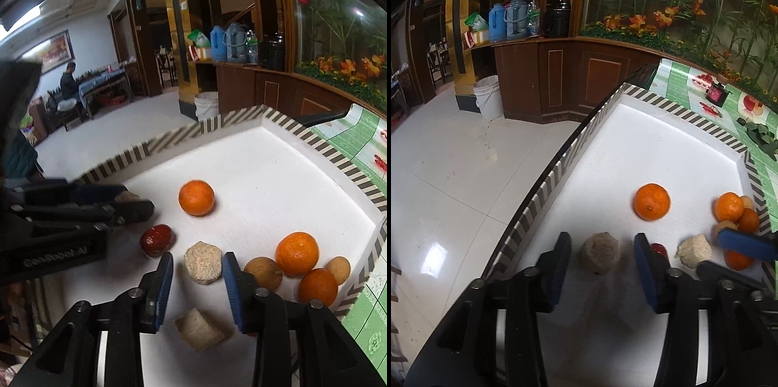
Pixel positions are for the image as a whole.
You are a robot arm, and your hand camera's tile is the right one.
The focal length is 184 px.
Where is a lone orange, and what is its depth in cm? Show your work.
Pixel: (651, 201)
Edges: (638, 189), (664, 215)
Apparent size = sqrt((664 - 638)^2 + (215 - 189)^2) = 37 px
Real size ≈ 3.0 cm
Distance from the camera = focal length * real size / apparent size = 184 * 3.0 / 37 = 14.9 cm
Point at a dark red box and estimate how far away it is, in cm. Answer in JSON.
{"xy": [717, 93], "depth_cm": 37.5}
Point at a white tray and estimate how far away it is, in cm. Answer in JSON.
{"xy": [651, 149], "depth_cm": 20.9}
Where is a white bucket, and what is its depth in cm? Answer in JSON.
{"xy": [488, 96], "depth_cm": 121.9}
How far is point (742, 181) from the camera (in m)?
0.217
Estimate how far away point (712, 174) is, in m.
0.212
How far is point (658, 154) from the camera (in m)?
0.207
